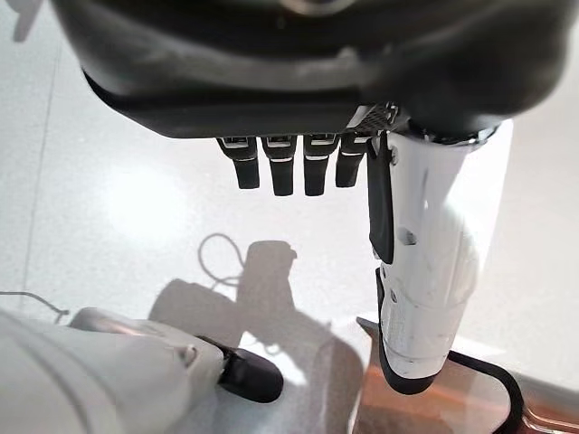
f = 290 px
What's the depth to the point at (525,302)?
24.7 in
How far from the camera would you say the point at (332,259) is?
23.8 in
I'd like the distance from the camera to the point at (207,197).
24.2 in
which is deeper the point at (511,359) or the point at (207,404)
the point at (511,359)
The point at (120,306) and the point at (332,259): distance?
15.8 in
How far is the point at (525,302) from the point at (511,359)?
4.9 in
